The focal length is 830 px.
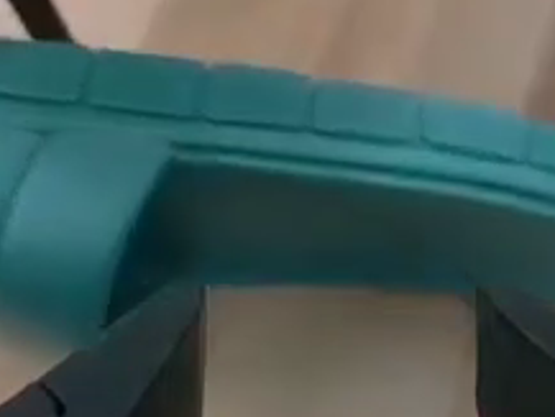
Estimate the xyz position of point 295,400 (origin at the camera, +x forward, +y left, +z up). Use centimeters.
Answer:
(26.5, -0.6, -6.0)

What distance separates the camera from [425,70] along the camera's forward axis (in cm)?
29.9

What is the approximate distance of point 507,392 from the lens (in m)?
0.09

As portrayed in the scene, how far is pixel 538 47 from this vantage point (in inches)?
11.84

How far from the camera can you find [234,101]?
182mm

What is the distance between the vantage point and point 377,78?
29.9 cm

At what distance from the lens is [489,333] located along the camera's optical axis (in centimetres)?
9.9

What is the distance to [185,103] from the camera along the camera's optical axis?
181 millimetres

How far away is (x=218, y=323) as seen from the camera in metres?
0.27

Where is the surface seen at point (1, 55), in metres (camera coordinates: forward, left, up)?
(0.182, 0.061, 0.034)

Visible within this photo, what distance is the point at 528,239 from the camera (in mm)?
195

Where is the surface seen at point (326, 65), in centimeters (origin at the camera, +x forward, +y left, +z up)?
(30.1, -1.8, 5.3)
